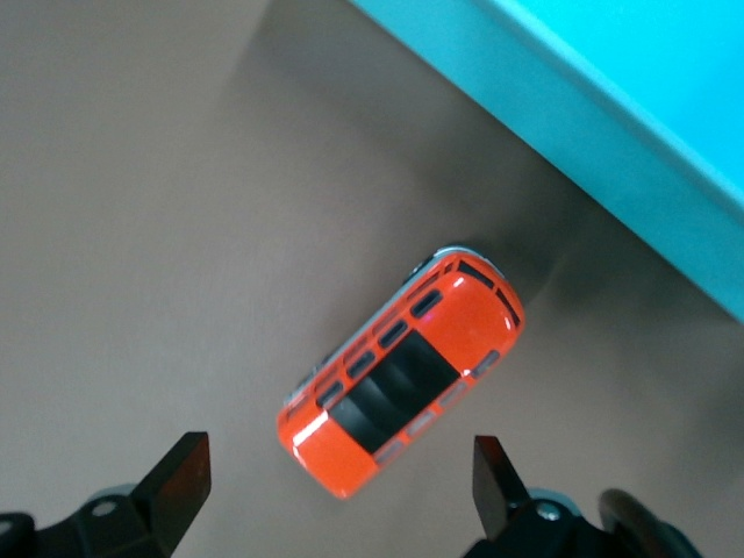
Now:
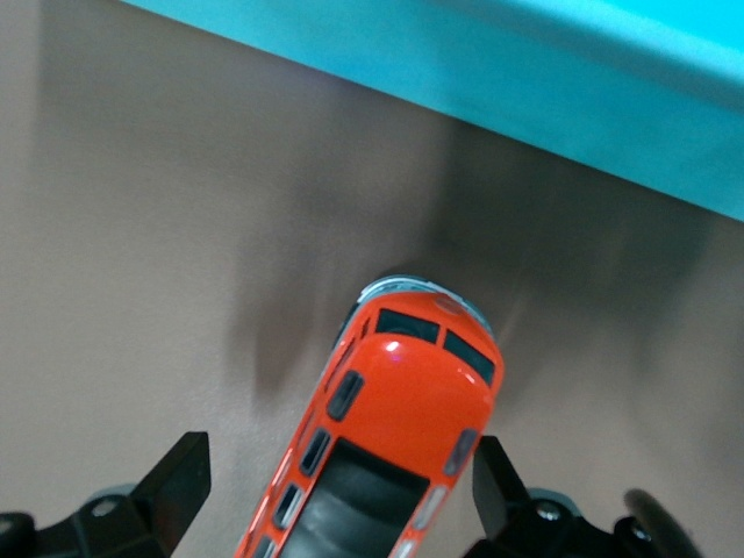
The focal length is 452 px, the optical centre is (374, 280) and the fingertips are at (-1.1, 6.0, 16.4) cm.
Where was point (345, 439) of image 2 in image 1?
[417, 331]
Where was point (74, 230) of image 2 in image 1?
[242, 144]
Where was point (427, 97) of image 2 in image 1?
[530, 133]
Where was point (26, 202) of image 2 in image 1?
[213, 113]
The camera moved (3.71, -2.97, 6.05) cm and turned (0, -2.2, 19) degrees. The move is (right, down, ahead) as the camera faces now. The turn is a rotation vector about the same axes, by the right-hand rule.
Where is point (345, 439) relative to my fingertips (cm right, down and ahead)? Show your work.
Match in image 1: (417, 331)
Lens distortion: small
Corrected for the turn = (417, 331) rotated by (0, 2.2, -19) degrees = (449, 312)
Disparity in y = 312 − 439 = -127 px
Pixels from centre = 312 − 280 = 32 px
Depth = (focal length × move down − pixels from centre × move ahead) ÷ disparity = (452 × (-2.97) − 32 × 6.05) ÷ (-127) = (-1342.44 − 193.6) ÷ (-127) = -1536.04 ÷ (-127) = 12.1 cm
Right of the camera = (x − centre x) × depth ÷ focal length = (345 − 374) × 12.1 ÷ 452 = -0.8 cm
Down from the camera = (y − centre y) × depth ÷ focal length = (439 − 280) × 12.1 ÷ 452 = 4.3 cm
Offset = (right, down, depth) − fingertips = (-0.8, 4.3, 12.1) − (-1.1, 6.0, 16.4) = (0.3, -1.7, -4.3) cm
If I closed now, would that point be between the fingertips? no
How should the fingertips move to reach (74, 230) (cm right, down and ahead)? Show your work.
Match in image 1: (242, 144)
Lens distortion: small
Corrected for the turn = (242, 144) rotated by (0, 2.2, -19) degrees = (224, 193)
Disparity in x = 224 − 74 = 150 px
Pixels from centre = 224 − 374 = -150 px
Depth = (focal length × move right − pixels from centre × move ahead) ÷ disparity = (452 × 3.71 − (-150) × 6.05) ÷ 150 = (1676.92 − (-907.5)) ÷ 150 = 2584.42 ÷ 150 = 17.2 cm
Right of the camera = (x − centre x) × depth ÷ focal length = (74 − 374) × 17.2 ÷ 452 = -11.4 cm
Down from the camera = (y − centre y) × depth ÷ focal length = (230 − 280) × 17.2 ÷ 452 = -1.9 cm
Offset = (right, down, depth) − fingertips = (-11.4, -1.9, 17.2) − (-1.1, 6.0, 16.4) = (-10.3, -7.9, 0.8) cm
If I closed now, would that point be between the fingertips? no
